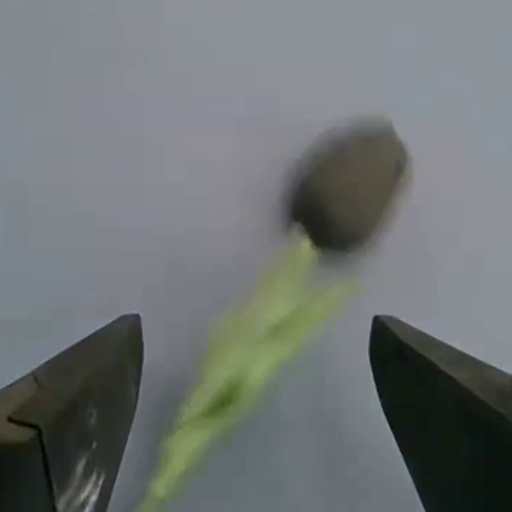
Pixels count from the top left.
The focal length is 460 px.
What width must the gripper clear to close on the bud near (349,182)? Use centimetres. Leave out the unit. 4.7
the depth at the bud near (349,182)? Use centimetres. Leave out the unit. 16.3
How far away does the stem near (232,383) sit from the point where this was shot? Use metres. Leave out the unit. 0.158
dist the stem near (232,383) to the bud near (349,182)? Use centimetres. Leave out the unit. 8.2
